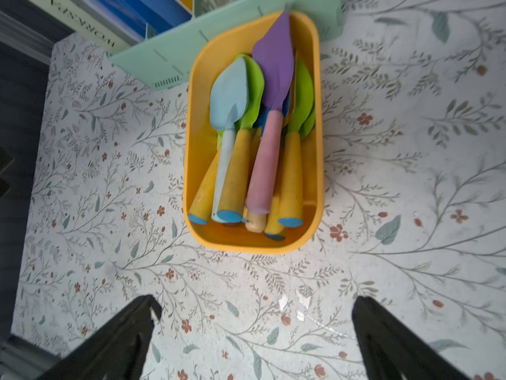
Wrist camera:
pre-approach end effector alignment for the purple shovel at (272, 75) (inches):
right by 0.7, then up by 3.3
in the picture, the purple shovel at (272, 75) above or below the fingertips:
above
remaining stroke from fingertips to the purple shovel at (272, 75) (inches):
8.7
